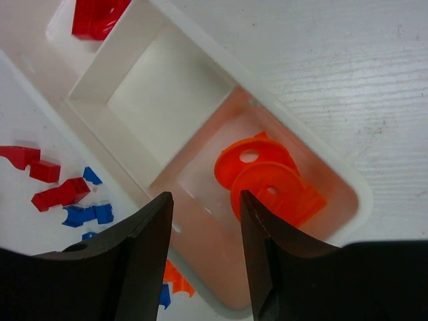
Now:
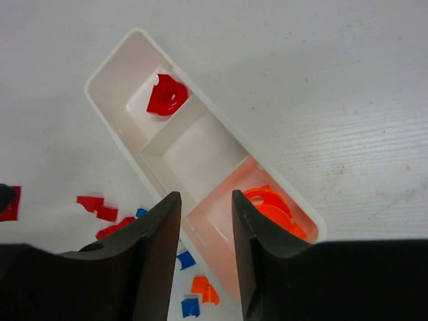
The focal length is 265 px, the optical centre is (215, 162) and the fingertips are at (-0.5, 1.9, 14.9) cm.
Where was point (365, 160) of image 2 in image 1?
[419, 115]
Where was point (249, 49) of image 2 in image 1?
out of view
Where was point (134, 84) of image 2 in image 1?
out of view
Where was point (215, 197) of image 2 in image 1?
[189, 154]
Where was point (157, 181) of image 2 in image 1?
[100, 143]
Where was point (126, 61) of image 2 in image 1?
out of view
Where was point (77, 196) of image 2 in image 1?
[2, 147]
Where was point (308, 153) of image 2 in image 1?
[333, 100]
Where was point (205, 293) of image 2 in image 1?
[177, 282]
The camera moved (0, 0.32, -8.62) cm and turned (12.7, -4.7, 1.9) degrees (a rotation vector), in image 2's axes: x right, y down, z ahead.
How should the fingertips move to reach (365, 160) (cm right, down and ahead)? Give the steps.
In image 1: (419, 115)
Lens distortion: small
Corrected for the turn = (419, 115) rotated by (-12.7, 4.7, -1.9) degrees = (451, 166)
Parallax in x = 451 - 365 = 86 px
Pixels from centre = 451 - 215 = 236 px
Depth = (focal length · move right - pixels from centre · move ahead) / parallax = (265 · 0 - 236 · (-8.62)) / 86 = (0 - (-2034.32)) / 86 = 2034.32 / 86 = 23.7 cm
Right of the camera ≈ 13.6 cm
Down from the camera ≈ -0.1 cm
From the fingertips = (right, down, depth) - fingertips = (13.6, -0.1, 23.7) - (-0.5, 1.9, 14.9) = (14.1, -2.0, 8.8) cm
Would closing now pinch that exact spot? no
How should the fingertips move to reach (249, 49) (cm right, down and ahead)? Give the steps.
In image 1: out of view, so can't triangulate
Estimated depth ≈ 29.6 cm
Right of the camera = (x - centre x) · depth / focal length = (249 - 215) · 29.6 / 265 = 3.8 cm
Down from the camera = (y - centre y) · depth / focal length = (49 - 162) · 29.6 / 265 = -12.6 cm
From the fingertips = (right, down, depth) - fingertips = (3.8, -12.6, 29.6) - (-0.5, 1.9, 14.9) = (4.3, -14.5, 14.7) cm
Would closing now pinch that exact spot? no
